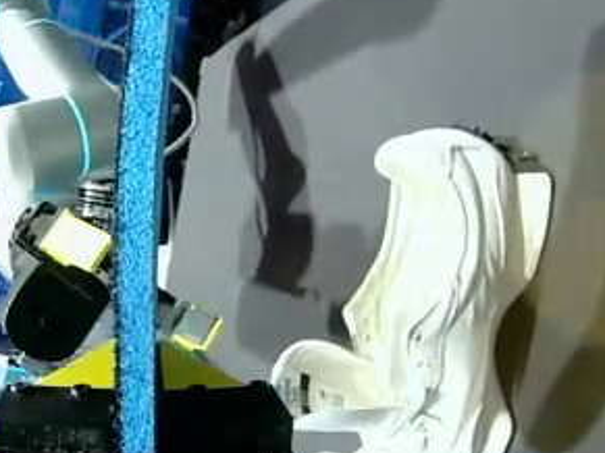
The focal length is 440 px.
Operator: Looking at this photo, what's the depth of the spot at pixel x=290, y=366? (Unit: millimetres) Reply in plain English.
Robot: The z-distance from the camera to the spot at pixel x=290, y=366 is 250 mm.
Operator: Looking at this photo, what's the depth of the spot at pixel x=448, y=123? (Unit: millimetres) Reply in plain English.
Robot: The z-distance from the camera to the spot at pixel x=448, y=123 is 365 mm.
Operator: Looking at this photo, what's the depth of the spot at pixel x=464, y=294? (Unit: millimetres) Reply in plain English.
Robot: The z-distance from the camera to the spot at pixel x=464, y=294 is 232 mm.
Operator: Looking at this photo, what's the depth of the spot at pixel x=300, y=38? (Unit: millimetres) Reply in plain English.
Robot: The z-distance from the camera to the spot at pixel x=300, y=38 is 603 mm.
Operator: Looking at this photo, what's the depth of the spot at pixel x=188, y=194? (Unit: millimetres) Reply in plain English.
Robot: The z-distance from the camera to the spot at pixel x=188, y=194 is 953 mm.
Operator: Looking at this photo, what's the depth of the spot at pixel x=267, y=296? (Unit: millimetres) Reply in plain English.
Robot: The z-distance from the camera to the spot at pixel x=267, y=296 is 597 mm.
